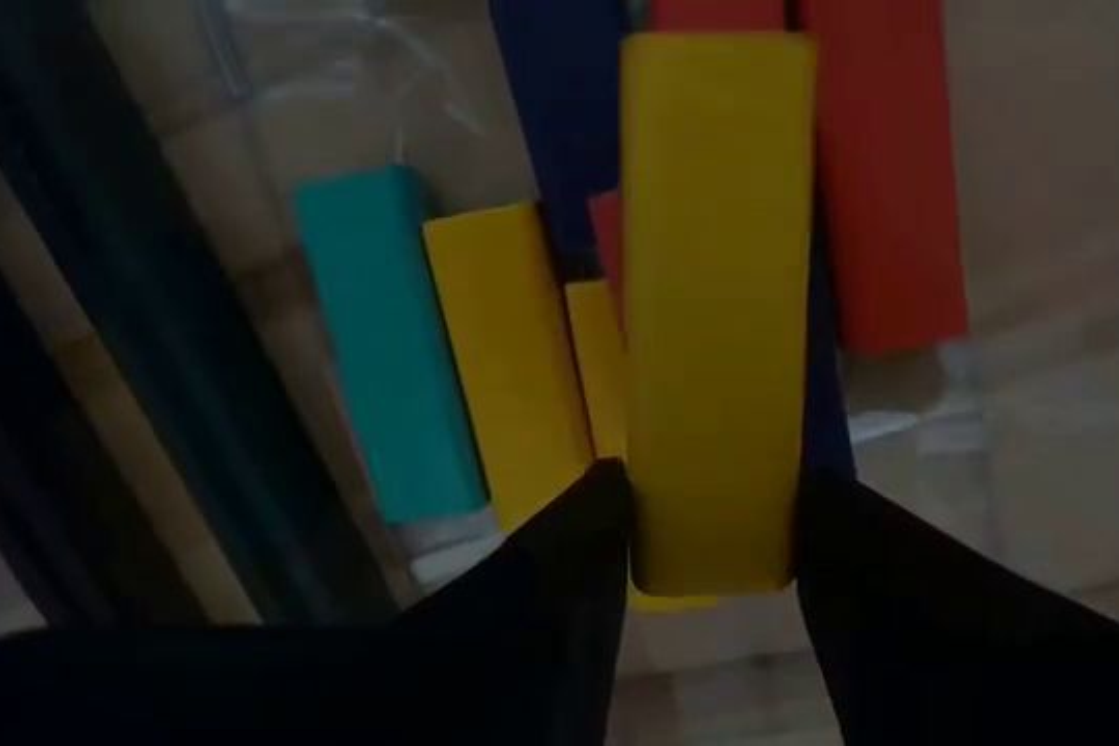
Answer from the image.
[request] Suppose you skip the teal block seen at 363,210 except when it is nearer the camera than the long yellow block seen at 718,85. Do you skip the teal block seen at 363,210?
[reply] yes
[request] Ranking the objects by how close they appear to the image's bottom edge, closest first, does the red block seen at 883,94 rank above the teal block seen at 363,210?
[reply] no
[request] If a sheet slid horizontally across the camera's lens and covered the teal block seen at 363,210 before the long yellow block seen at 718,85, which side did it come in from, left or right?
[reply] left
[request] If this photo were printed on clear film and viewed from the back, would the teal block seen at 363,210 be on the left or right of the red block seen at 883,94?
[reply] right
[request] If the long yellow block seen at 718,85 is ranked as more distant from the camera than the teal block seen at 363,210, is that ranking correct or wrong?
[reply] wrong
